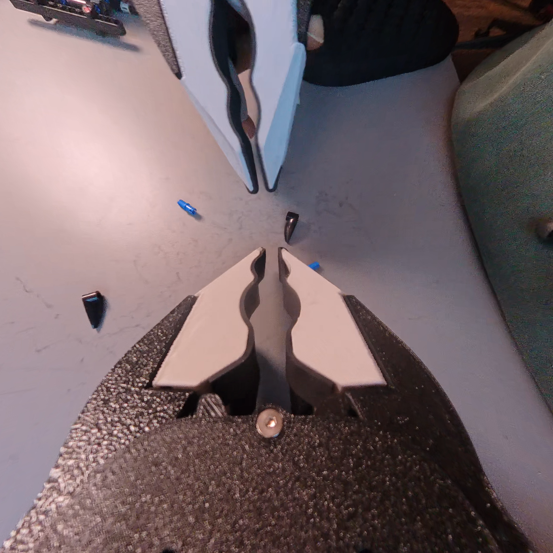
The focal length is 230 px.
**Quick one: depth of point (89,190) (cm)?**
17 cm

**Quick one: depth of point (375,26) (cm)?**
21 cm

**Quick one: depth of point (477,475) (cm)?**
5 cm

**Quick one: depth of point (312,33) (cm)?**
11 cm

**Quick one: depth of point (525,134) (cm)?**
14 cm

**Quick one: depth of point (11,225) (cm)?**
16 cm

